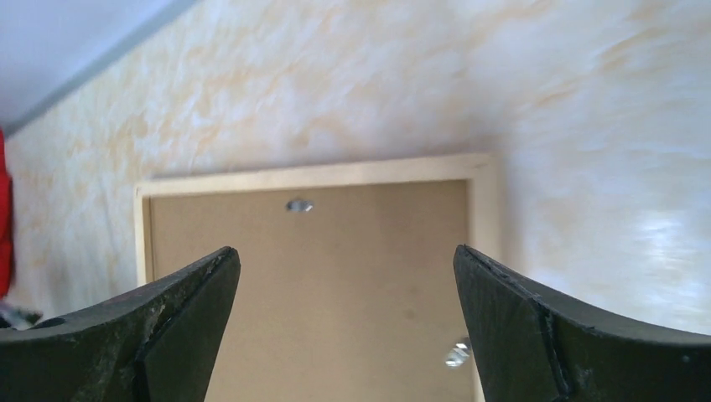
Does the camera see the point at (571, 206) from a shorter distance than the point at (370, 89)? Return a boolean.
True

